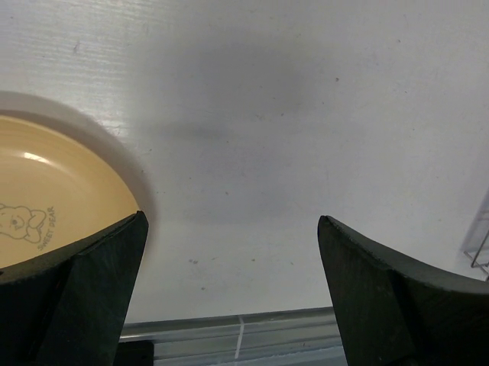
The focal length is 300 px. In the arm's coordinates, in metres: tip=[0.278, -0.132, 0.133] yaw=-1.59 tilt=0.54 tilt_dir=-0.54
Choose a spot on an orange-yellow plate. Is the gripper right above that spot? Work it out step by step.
Orange-yellow plate: pixel (62, 194)
Going straight down, the gripper lands at: (197, 148)
Error right in the picture ≈ -0.111 m
Error up in the picture ≈ -0.030 m
Picture right, in the arm's axes = (cos(yaw), sin(yaw)) = (cos(-1.59), sin(-1.59)) = (-0.019, -1.000)
Picture up, in the arm's axes = (-sin(yaw), cos(yaw)) = (1.000, -0.019)
Move = error right × picture right + error up × picture up = -0.111 × (-0.019, -1.000) + (-0.030) × (1.000, -0.019) = (-0.028, 0.112) m
Target = tip + move = (0.278, -0.132) + (-0.028, 0.112) = (0.250, -0.020) m
Length of the move = √((-0.028)² + 0.112²) = 0.115 m
Lined up (within 0.02 m)? 0.115 ≥ 0.02, so no
